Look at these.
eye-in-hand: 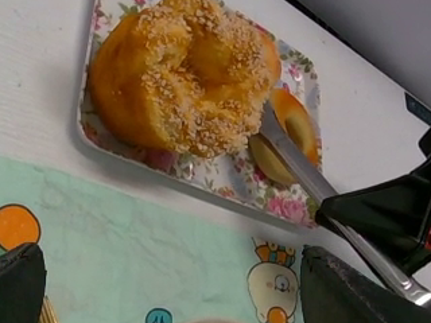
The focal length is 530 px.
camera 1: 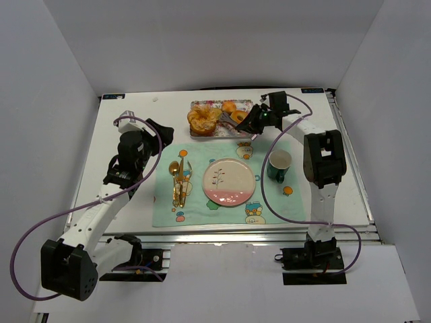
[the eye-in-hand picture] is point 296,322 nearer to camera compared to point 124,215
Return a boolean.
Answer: False
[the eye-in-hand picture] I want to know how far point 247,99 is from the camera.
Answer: 15.6 inches
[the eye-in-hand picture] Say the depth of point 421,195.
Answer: 17.4 inches
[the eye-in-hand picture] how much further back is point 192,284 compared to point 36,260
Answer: 11.7 inches
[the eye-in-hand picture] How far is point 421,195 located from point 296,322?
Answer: 6.8 inches
